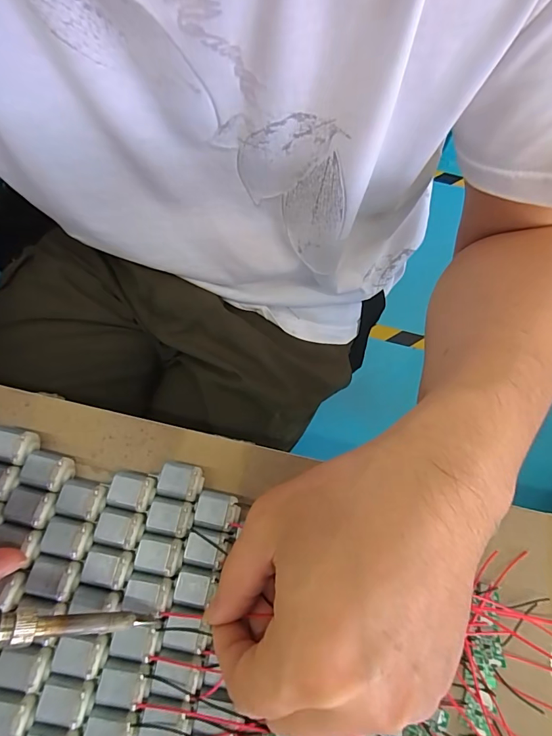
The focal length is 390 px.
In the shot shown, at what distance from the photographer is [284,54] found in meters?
0.200

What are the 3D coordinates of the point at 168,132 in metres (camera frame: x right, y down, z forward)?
(-0.068, -0.149, 0.257)

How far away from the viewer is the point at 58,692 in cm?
17.9

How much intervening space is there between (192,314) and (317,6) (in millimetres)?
233

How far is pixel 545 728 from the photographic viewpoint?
0.658ft

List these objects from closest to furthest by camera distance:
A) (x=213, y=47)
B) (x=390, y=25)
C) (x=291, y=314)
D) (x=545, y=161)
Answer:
1. (x=390, y=25)
2. (x=213, y=47)
3. (x=545, y=161)
4. (x=291, y=314)

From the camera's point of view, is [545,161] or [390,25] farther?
[545,161]

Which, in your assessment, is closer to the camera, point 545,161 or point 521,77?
point 521,77

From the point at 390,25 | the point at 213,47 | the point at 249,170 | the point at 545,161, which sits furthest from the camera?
the point at 249,170

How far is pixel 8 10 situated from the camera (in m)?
0.207

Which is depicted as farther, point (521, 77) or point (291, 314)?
point (291, 314)

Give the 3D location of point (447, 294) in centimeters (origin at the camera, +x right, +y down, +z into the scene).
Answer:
(12.0, -5.1, 27.8)

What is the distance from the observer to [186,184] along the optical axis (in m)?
0.291

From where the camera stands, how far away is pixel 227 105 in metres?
0.235

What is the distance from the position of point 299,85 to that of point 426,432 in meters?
0.190

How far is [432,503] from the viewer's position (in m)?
0.138

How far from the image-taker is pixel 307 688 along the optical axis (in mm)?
111

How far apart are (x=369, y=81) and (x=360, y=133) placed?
0.024m

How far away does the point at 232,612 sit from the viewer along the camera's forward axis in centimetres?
17.1

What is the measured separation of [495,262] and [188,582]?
269mm

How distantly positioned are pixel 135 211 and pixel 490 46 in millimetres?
238

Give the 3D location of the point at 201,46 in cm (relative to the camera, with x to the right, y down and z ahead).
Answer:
(-3.6, -15.5, 19.7)

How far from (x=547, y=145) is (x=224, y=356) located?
0.269 meters
